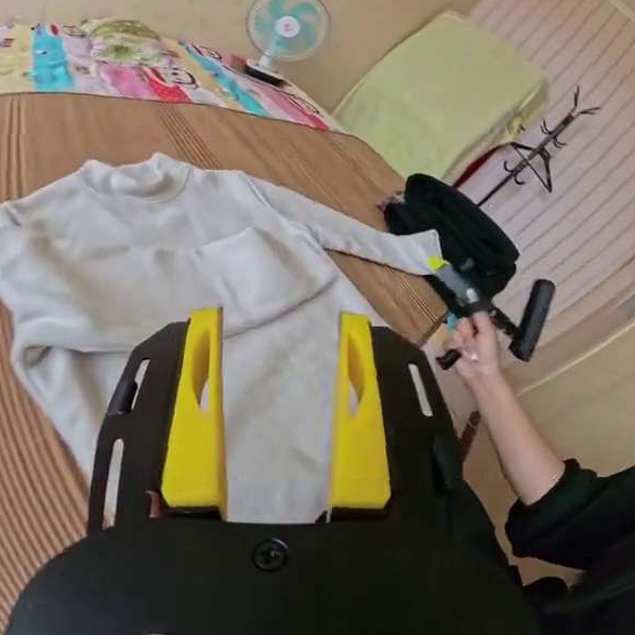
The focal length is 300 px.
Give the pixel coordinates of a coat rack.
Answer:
(540,145)

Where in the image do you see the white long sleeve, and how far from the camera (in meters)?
(194, 275), 0.365 meters

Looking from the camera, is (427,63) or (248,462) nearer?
(248,462)

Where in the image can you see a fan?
(288, 26)

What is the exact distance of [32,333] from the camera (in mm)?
205

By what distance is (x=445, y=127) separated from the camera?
1724 mm

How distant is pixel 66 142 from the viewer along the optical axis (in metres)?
0.364

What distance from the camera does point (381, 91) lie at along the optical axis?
6.038 ft

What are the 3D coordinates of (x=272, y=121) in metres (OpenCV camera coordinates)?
(-0.137, -0.649, 0.882)

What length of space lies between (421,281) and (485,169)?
1.888 metres

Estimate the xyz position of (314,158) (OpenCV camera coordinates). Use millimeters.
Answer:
(-2, -486, 864)

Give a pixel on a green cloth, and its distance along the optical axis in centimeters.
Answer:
(442,96), 166.6 centimeters

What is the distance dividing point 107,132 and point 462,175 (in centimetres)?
232.1

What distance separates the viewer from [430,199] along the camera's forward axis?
0.799 m

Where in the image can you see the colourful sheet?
[31,58]

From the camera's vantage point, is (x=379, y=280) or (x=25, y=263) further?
(x=379, y=280)

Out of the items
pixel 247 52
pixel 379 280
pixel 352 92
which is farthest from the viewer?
pixel 352 92

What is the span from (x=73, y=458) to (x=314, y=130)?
1.205 meters

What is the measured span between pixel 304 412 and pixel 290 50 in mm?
1545

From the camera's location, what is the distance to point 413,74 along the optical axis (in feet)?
5.596

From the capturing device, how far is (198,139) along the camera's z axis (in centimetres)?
59.1

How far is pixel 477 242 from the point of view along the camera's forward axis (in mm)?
757
